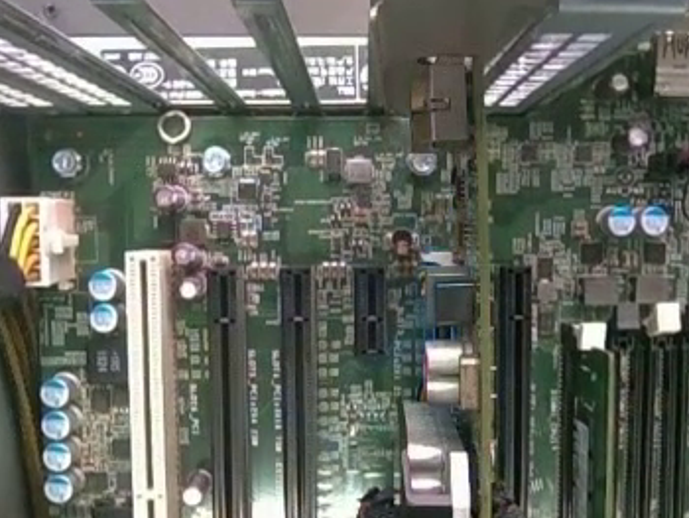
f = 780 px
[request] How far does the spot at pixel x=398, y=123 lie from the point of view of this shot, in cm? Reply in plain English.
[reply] Its depth is about 22.2 cm.
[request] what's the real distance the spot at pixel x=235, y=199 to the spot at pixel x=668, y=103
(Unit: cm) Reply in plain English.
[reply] Best guess: 12.7 cm.
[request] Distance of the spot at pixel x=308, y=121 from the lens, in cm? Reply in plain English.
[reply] It's about 22.2 cm away.
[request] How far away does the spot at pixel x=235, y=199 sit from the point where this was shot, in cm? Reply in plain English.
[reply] Depth: 22.4 cm.
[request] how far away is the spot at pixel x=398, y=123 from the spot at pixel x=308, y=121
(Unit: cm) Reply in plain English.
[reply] The distance is about 2.6 cm.
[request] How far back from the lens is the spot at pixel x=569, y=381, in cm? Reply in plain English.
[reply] It's roughly 21.6 cm from the lens.
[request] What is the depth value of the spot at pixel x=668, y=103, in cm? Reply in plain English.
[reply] 21.7 cm, roughly.
